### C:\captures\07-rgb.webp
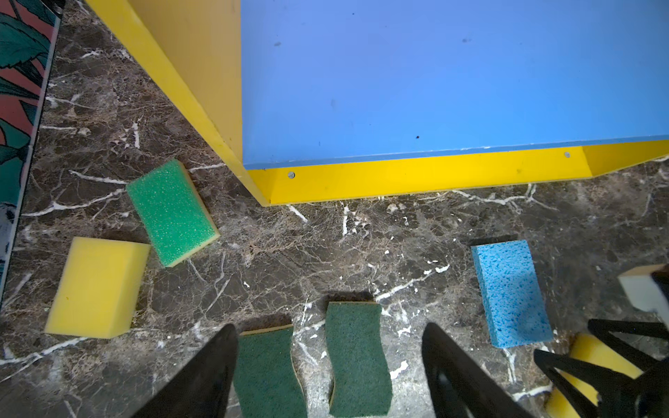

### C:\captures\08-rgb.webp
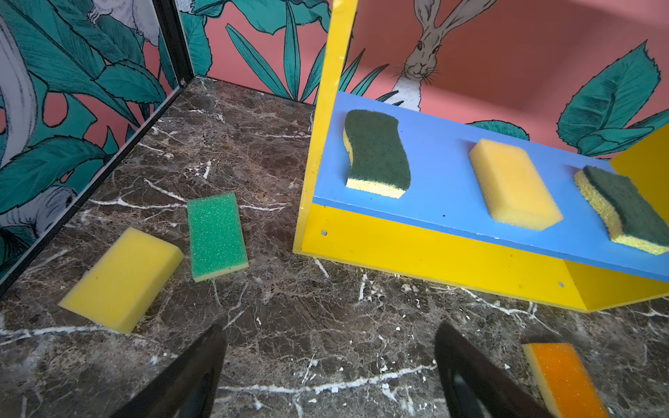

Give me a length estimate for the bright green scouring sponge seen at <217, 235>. 4.6 inches
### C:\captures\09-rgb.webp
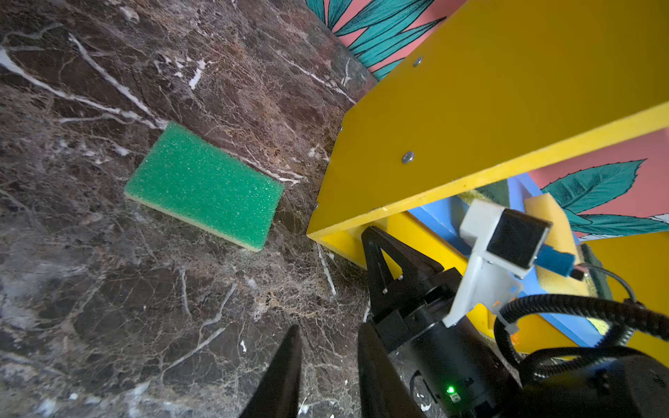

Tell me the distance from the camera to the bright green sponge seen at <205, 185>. 8.1 inches
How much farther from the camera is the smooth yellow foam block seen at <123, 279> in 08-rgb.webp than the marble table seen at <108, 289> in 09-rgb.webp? 4.1 inches
